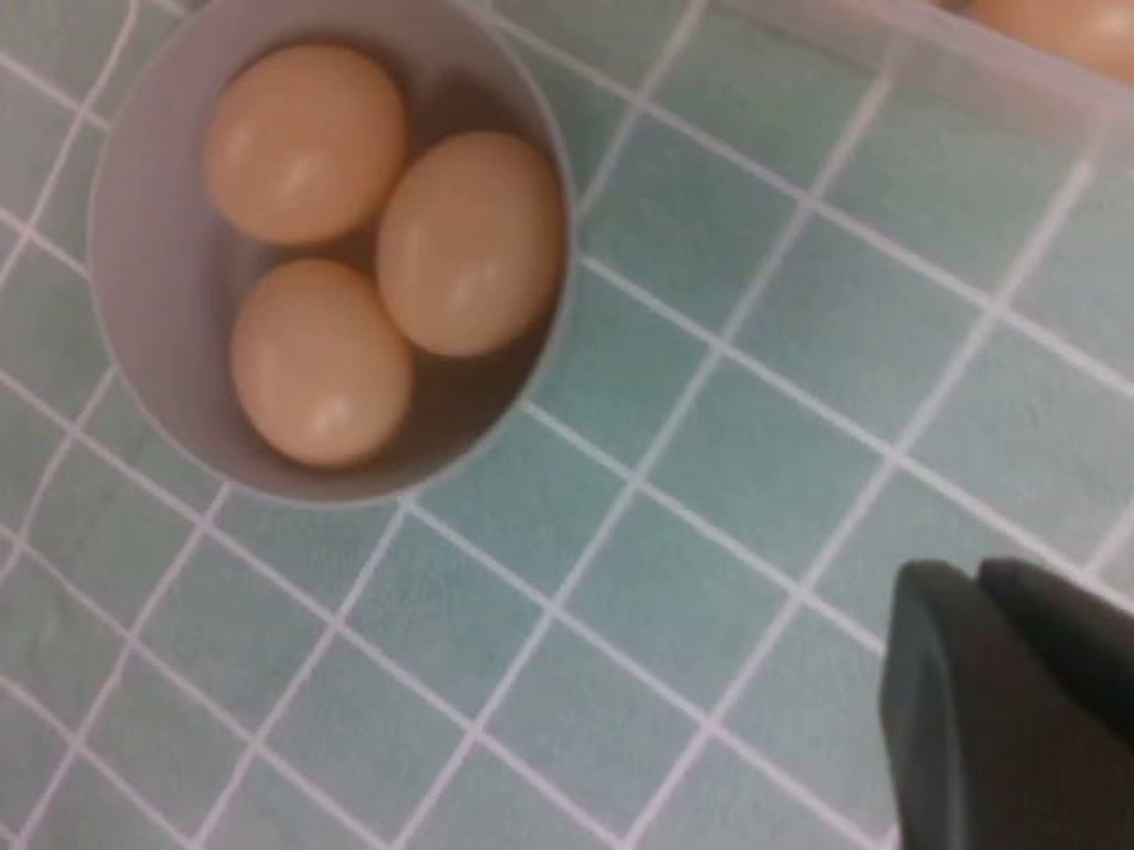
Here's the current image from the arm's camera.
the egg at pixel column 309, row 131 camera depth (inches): 10
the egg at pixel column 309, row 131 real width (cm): 5
